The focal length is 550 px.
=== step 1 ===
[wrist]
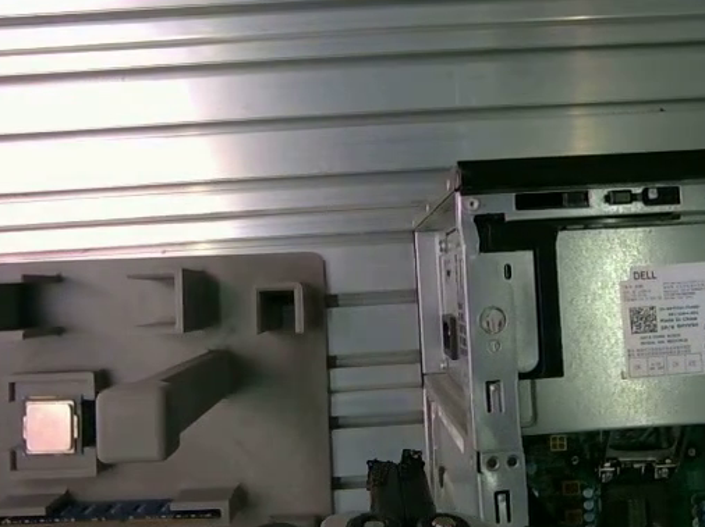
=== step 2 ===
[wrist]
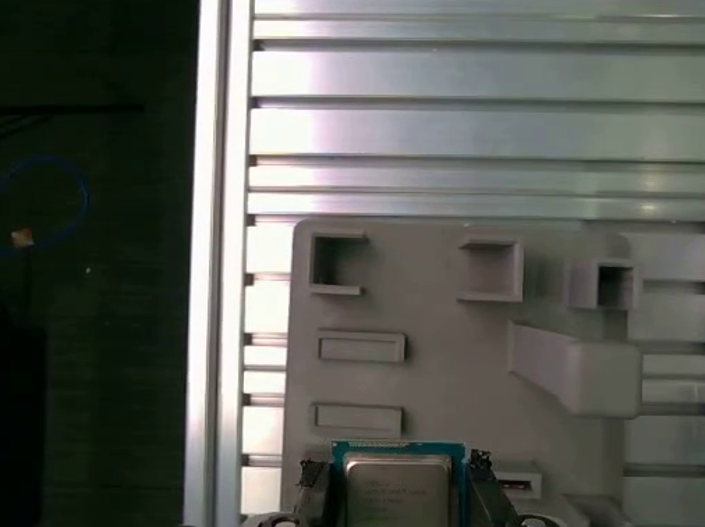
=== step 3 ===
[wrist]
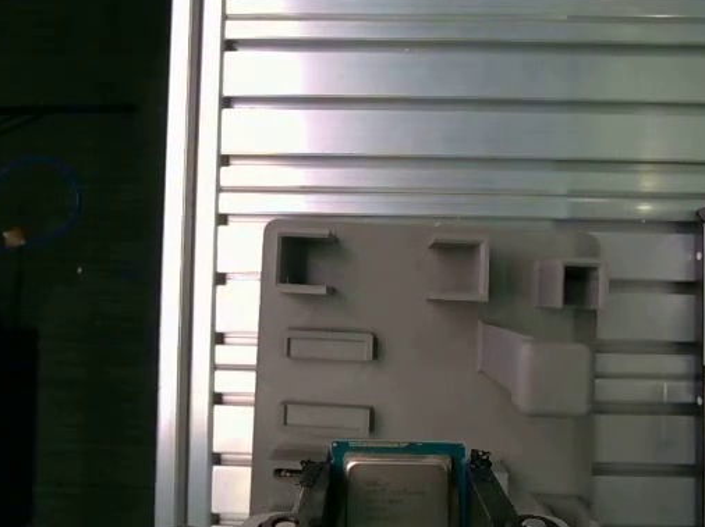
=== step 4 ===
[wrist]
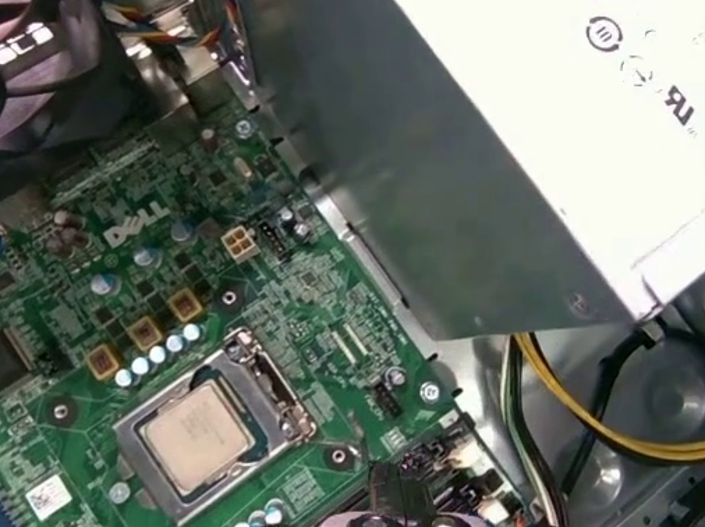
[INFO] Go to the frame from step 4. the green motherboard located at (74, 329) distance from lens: 0.216 m
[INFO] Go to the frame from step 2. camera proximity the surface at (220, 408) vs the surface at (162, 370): the surface at (220, 408)
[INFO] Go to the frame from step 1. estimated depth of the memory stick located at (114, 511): 0.341 m
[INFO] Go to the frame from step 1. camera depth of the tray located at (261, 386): 0.360 m
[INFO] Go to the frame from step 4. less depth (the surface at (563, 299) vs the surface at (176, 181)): the surface at (563, 299)
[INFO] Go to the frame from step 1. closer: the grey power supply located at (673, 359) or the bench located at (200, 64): the grey power supply
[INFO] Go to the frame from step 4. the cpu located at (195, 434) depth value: 0.206 m
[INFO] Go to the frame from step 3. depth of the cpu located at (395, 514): 0.144 m
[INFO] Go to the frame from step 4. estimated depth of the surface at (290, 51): 0.161 m
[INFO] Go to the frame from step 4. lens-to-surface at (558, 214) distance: 0.086 m
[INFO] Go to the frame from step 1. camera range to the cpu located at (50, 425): 0.346 m
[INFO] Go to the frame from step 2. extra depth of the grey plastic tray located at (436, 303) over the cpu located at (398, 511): 0.210 m
